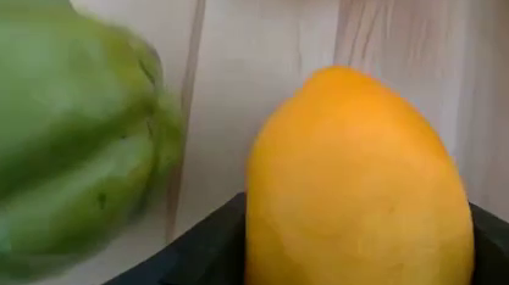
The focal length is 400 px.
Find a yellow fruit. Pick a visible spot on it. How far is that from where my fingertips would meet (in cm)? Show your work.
Where the fingertips would meet: at (346, 213), depth ≈ 10.9 cm
Yellow fruit: at (358, 202), depth ≈ 7.6 cm
Ahead = object depth - fingertip depth = 7.6 - 10.9 = -3.3 cm
Right of the fingertips ≈ -0.1 cm
Down from the fingertips ≈ -0.8 cm
Distance = √(ahead² + right² + down²) = √((-3.3)² + (-0.1)² + (-0.8)²) = 3.4 cm
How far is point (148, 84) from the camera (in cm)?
8.8
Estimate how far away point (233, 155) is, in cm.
13.1
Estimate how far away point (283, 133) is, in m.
0.086
